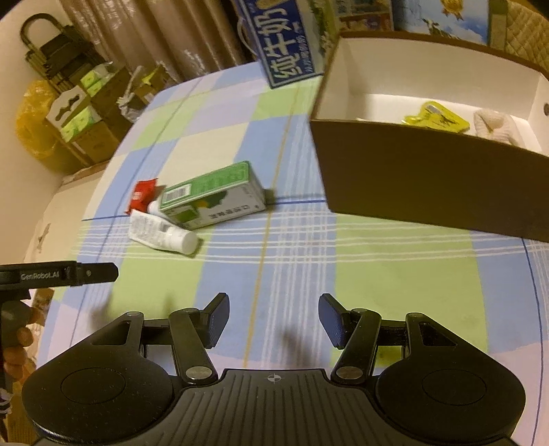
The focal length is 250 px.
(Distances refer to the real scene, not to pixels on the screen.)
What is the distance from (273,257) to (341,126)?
0.150 m

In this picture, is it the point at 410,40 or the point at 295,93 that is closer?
the point at 410,40

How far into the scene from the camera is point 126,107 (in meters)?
0.955

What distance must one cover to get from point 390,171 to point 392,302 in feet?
0.375

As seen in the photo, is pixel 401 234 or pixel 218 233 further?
pixel 218 233

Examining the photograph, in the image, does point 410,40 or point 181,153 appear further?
point 181,153

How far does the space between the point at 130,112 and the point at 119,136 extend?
0.439 feet

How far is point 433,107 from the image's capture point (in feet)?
0.977

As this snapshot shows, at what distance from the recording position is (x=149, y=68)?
4.405 feet

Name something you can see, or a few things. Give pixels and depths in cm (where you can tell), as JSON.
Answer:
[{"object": "brown box", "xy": [429, 182], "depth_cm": 18.3}, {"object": "green carton", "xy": [213, 196], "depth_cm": 26.9}, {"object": "white tube", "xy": [161, 235], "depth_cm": 30.4}, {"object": "small white bottle", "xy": [153, 207]}, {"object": "yellow packet", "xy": [436, 118], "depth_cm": 26.5}]

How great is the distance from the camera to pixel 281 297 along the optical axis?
243mm

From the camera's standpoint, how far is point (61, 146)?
106.2 centimetres

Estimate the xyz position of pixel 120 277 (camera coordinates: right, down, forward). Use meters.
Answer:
(-0.218, 0.056, 0.318)

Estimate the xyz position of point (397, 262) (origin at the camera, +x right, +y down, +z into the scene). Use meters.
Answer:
(0.118, 0.024, 0.226)

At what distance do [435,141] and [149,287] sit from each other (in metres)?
0.335

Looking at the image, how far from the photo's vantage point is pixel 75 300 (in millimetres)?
323

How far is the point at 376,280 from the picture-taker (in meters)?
0.224

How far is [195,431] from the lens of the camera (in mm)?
38
